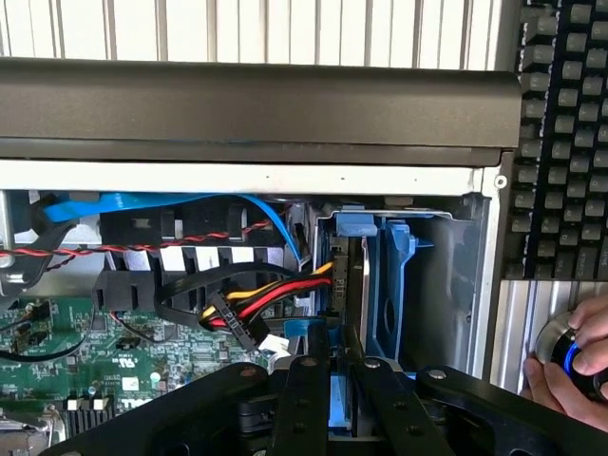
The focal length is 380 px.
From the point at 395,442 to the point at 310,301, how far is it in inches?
5.93

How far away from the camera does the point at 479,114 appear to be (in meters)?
0.140

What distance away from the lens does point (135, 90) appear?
13.4 cm

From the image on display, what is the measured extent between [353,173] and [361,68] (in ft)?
0.132

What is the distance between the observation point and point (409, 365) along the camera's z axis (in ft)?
0.756

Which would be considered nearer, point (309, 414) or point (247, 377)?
point (309, 414)

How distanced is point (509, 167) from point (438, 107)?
38mm

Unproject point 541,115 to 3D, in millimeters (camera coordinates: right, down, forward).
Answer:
(178, -87, 276)

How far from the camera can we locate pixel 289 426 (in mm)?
75

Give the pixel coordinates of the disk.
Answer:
(341, 404)

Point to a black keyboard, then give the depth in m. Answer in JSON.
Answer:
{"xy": [561, 132], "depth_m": 0.279}

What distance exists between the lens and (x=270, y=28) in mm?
300

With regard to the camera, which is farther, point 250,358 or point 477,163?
point 250,358

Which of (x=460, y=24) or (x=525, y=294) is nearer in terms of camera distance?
(x=460, y=24)

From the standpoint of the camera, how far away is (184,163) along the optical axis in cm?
14.0

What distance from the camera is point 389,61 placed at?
1.003 feet

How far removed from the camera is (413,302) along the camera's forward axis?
0.741 ft

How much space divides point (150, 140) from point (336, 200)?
8.1cm

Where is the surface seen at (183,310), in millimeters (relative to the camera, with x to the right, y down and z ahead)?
(-74, 48, 229)
